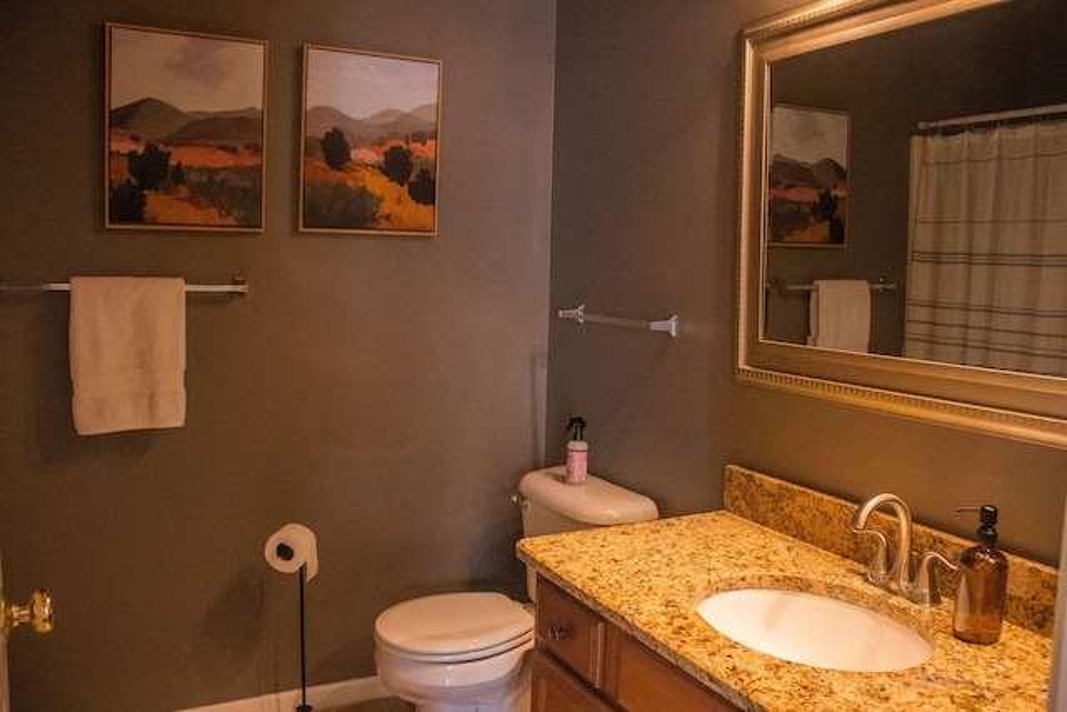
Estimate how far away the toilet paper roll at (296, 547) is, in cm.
254.3
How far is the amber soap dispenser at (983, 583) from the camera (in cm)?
142.8
